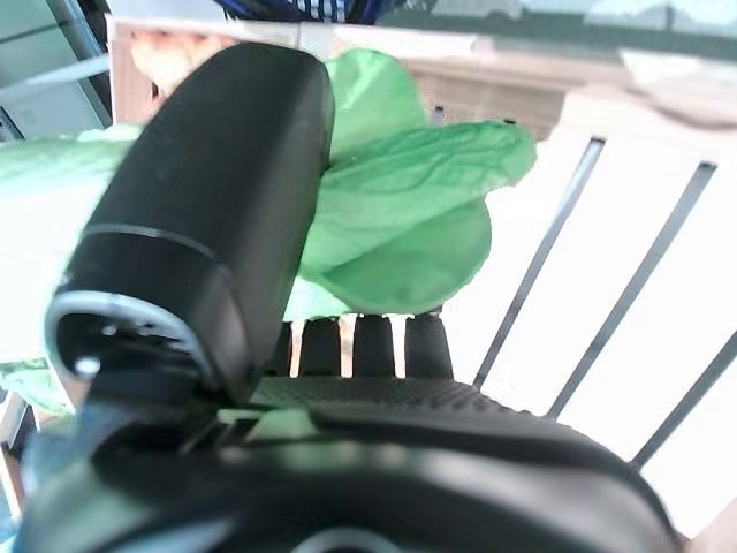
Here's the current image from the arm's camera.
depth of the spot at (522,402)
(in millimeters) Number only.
370
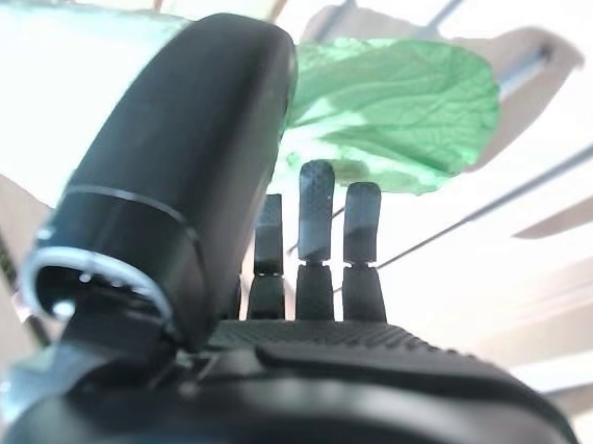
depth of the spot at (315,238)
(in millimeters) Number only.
133
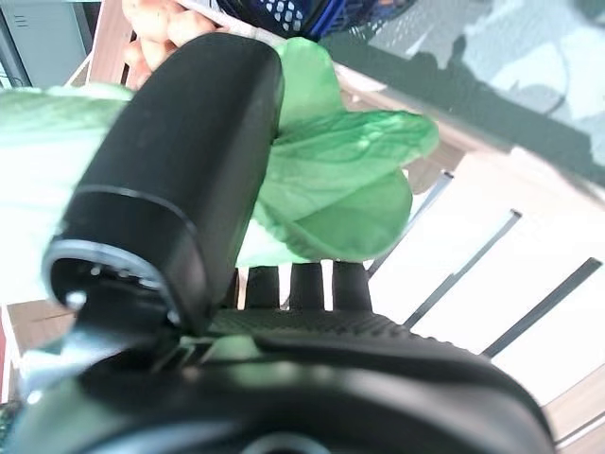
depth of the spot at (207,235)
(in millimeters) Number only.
58
